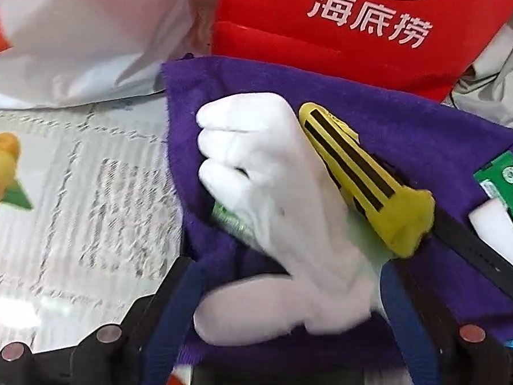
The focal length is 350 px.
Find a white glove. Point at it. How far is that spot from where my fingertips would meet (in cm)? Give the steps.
Where the fingertips would meet: at (289, 266), depth ≈ 13.1 cm
White glove: at (273, 177), depth ≈ 16.5 cm
Ahead = object depth - fingertip depth = 16.5 - 13.1 = 3.4 cm
Right of the fingertips ≈ -0.8 cm
Down from the fingertips ≈ -3.3 cm
Distance = sqrt(ahead^2 + right^2 + down^2) = sqrt(3.4^2 + (-0.8)^2 + (-3.3)^2) = 4.8 cm
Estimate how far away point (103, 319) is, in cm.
16.9
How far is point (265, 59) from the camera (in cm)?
27.3
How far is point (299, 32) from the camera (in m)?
0.253
